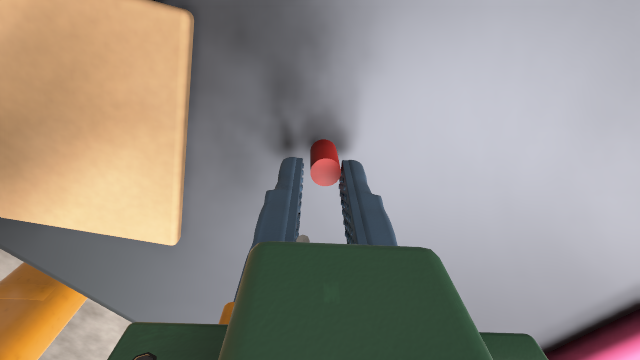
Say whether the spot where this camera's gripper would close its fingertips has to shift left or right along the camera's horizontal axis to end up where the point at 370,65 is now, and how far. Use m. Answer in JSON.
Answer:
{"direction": "right", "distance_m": 0.026}

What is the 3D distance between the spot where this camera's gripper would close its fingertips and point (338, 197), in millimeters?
38

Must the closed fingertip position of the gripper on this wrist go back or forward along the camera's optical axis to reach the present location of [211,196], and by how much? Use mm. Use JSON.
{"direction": "forward", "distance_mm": 29}

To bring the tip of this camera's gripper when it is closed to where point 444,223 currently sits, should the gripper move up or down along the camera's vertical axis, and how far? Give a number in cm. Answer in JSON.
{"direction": "down", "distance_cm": 3.4}

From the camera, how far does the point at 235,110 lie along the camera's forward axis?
6.83 inches

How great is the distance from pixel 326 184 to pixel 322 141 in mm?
30

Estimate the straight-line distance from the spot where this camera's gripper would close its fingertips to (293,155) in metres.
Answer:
0.03

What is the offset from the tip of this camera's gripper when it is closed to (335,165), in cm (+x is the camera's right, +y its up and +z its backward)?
(0.7, 0.3, 1.1)

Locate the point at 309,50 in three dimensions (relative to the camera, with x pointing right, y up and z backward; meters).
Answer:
(-0.005, 0.068, -0.161)

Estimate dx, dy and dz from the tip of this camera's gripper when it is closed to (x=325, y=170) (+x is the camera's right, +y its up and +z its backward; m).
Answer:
(0.002, 0.001, 0.010)

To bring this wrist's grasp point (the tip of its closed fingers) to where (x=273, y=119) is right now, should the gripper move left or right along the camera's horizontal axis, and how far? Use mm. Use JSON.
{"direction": "left", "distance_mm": 28}

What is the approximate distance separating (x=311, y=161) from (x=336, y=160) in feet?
0.05

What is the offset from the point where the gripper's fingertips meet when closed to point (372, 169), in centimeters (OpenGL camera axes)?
(3.2, 0.3, -2.4)

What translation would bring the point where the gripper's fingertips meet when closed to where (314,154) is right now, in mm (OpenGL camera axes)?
(-4, 10, 2)

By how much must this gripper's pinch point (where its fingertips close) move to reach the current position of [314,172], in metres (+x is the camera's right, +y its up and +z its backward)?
(-0.004, 0.000, 0.009)

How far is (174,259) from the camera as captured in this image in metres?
0.22

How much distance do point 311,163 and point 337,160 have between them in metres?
0.01

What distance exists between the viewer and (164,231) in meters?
0.19

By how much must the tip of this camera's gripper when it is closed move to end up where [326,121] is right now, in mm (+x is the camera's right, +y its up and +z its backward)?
(3, 30, -10)

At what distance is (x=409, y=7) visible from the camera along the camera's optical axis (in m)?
0.15
